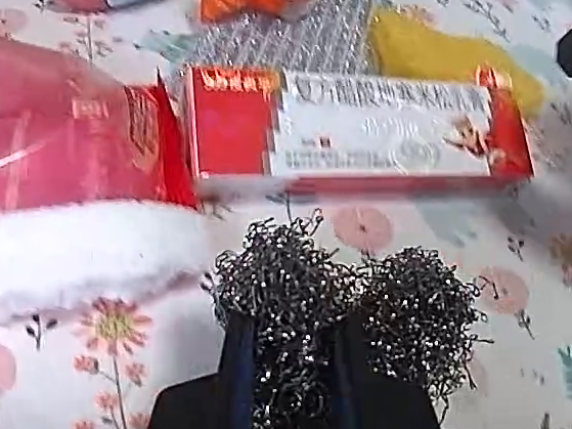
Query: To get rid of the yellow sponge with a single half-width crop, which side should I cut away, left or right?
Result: Right
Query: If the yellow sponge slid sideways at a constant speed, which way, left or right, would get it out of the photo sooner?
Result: Right
